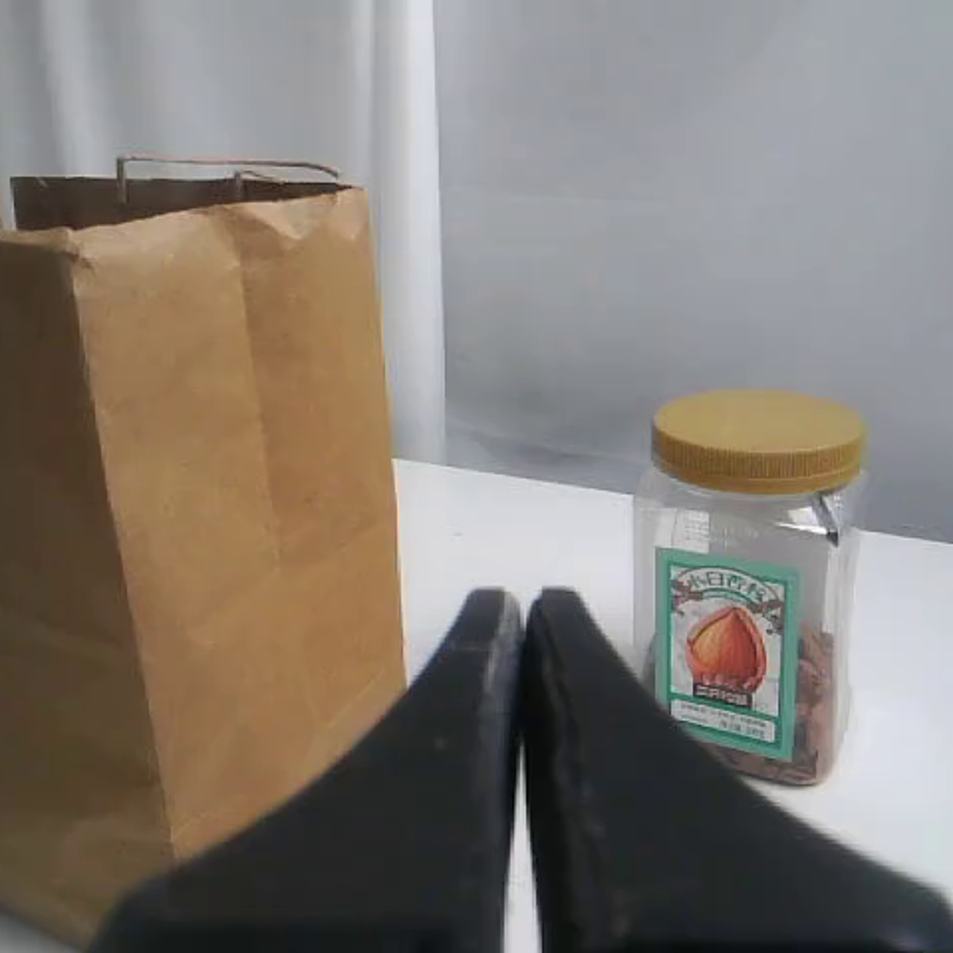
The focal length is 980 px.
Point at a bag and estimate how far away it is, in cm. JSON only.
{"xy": [116, 517], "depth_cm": 29.2}
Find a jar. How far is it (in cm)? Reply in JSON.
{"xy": [749, 580], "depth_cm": 42.2}
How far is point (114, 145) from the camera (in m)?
0.975
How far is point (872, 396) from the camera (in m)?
0.783
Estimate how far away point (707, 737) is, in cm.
45.6
